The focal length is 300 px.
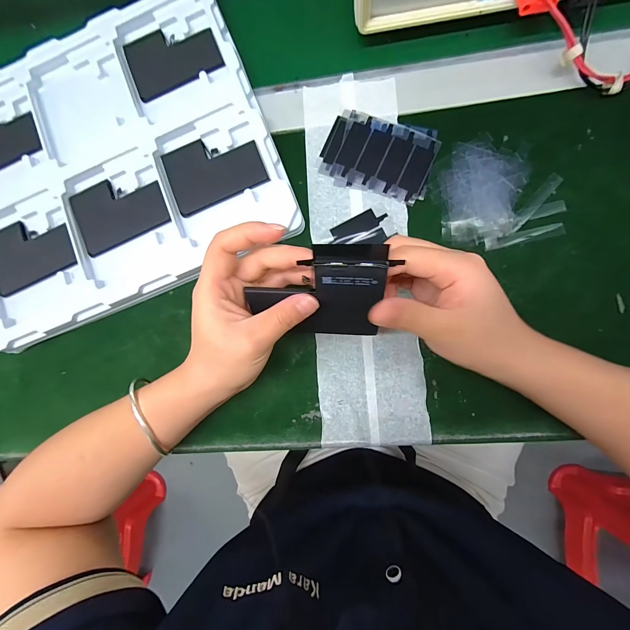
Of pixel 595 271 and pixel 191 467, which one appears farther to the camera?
pixel 191 467

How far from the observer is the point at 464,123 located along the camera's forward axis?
0.889ft

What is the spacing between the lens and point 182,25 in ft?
0.97

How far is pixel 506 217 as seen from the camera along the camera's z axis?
258mm

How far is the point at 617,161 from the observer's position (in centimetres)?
25.4

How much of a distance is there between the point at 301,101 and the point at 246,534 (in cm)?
39.6

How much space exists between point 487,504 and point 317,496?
0.31 m

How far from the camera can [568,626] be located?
167 mm

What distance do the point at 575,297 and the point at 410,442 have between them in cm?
18.3

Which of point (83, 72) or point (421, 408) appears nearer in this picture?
point (421, 408)

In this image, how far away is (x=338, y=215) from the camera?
0.28m

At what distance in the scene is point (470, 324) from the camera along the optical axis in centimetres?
17.1

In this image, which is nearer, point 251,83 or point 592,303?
point 592,303

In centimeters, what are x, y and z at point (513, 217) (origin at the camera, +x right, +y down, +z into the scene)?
(17.3, -8.5, 25.8)

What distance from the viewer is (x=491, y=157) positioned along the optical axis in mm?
265

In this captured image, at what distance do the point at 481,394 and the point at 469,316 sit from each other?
0.374ft

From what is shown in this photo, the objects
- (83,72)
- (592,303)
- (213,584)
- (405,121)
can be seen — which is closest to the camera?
(213,584)

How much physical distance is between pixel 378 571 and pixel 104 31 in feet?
1.78

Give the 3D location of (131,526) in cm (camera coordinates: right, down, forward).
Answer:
(-53.3, 61.4, 85.9)

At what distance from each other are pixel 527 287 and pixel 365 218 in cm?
15.2

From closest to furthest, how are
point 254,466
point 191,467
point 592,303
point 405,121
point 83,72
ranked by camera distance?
1. point 592,303
2. point 405,121
3. point 83,72
4. point 254,466
5. point 191,467

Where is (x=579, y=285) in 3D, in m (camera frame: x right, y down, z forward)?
(0.221, -0.025, 0.247)

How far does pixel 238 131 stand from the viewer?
28.0 centimetres
